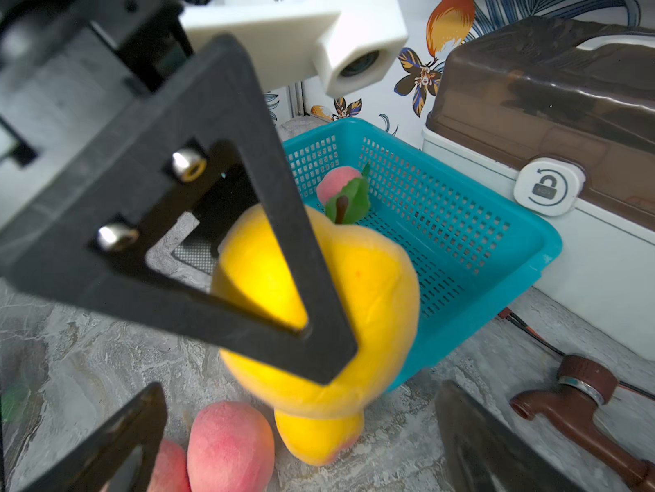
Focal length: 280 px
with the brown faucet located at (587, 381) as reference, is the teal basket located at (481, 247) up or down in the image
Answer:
Up.
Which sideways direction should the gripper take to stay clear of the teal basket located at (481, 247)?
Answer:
Left.
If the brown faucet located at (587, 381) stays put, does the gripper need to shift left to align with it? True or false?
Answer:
False.
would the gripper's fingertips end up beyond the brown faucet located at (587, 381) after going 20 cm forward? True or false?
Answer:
True.
